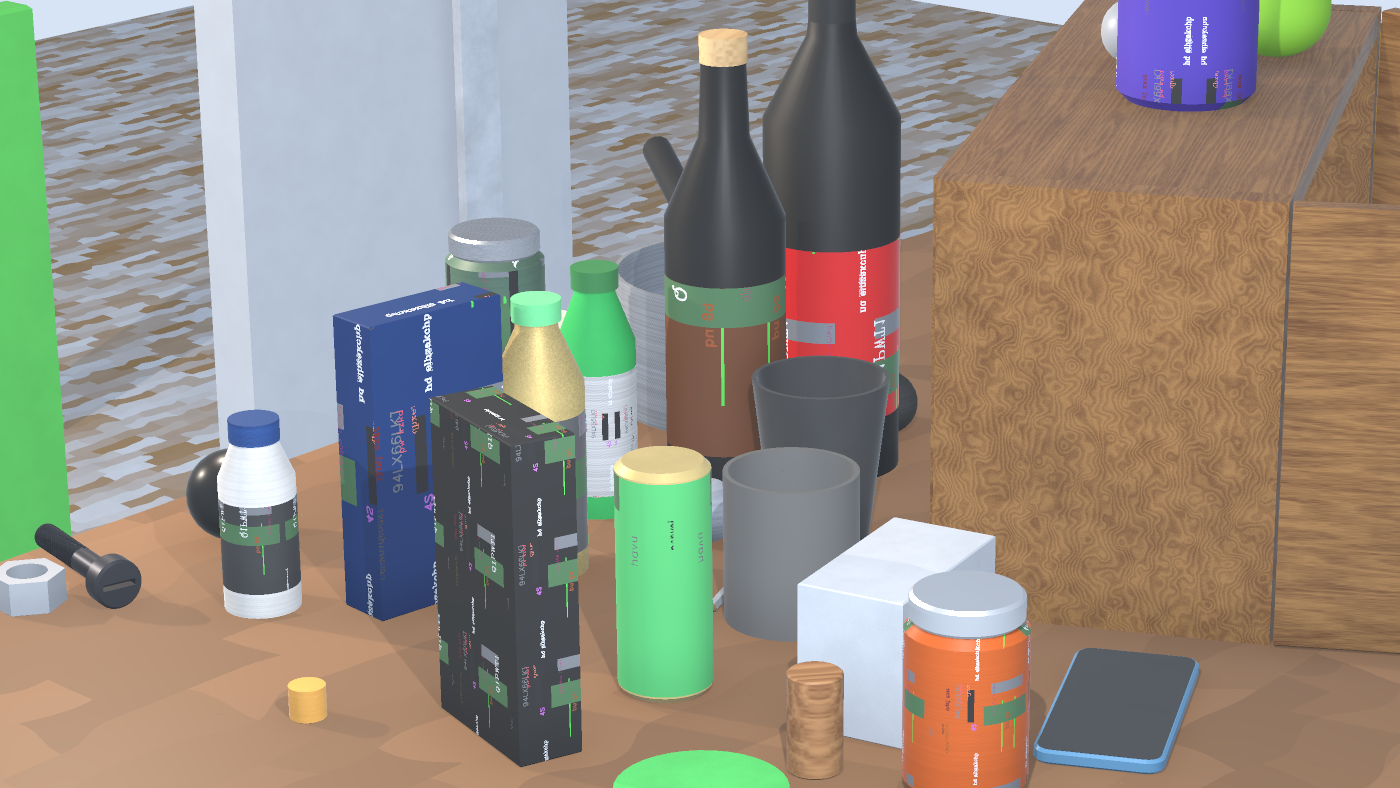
Can you tell how far the cylinder at 815,720 is from the camera in m? Digits only.
1.8
Is the bolt at 99,572 or is the jar at 966,682 the farther one from the camera?
bolt
depth of the mug at 783,531
Measure in m. Digits only.
1.9
Point 332,293 closer than point 1140,759? Write 1 for yes and 0 for no.
0
